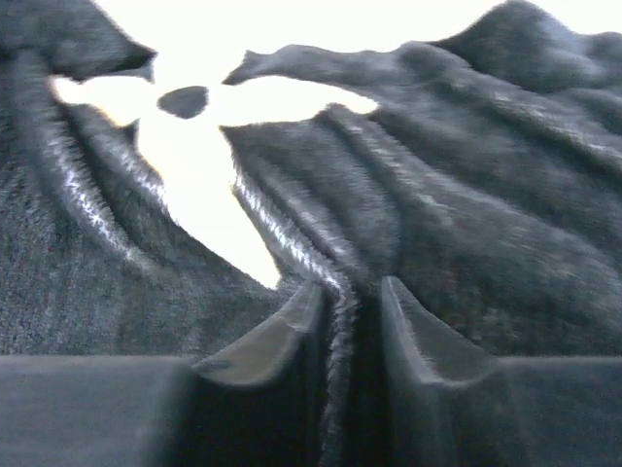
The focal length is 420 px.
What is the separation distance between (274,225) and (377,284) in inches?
1.60

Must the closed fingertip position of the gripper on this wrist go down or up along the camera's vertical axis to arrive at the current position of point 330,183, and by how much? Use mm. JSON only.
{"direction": "up", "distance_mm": 36}

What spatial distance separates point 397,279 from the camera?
0.130 m

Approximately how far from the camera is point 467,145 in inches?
5.97

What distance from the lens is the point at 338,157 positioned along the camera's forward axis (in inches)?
6.16

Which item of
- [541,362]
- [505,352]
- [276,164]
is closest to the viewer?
[541,362]

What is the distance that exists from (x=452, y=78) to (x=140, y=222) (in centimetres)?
13.2

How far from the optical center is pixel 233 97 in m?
0.181

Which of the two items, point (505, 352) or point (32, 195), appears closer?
point (505, 352)

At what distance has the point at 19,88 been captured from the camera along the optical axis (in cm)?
20.0

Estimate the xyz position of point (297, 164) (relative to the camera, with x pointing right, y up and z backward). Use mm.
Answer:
(-4, 25, -157)

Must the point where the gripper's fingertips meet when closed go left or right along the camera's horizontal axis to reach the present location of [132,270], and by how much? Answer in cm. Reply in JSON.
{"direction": "left", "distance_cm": 7.6}

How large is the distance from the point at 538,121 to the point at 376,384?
0.363 ft

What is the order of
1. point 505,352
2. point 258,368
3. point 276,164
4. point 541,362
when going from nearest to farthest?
point 541,362 → point 258,368 → point 505,352 → point 276,164

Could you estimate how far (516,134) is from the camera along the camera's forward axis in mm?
151

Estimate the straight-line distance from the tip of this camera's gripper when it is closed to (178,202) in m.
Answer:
0.070

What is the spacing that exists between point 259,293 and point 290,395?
6.8 centimetres

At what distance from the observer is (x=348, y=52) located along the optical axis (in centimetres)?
18.5

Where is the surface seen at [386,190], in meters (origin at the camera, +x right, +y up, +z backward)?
(0.027, 0.015, -0.146)

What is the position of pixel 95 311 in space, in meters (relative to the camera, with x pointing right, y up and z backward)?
(-0.071, -0.026, -0.148)

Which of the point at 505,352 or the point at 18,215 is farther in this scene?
the point at 18,215

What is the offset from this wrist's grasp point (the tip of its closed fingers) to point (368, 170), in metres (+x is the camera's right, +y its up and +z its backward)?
(0.006, 0.040, -0.003)

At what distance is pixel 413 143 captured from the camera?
0.511ft

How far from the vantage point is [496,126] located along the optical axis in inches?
6.07

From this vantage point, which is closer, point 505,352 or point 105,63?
point 505,352

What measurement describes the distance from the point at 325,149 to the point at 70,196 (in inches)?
3.84

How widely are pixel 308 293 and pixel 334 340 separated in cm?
1.6
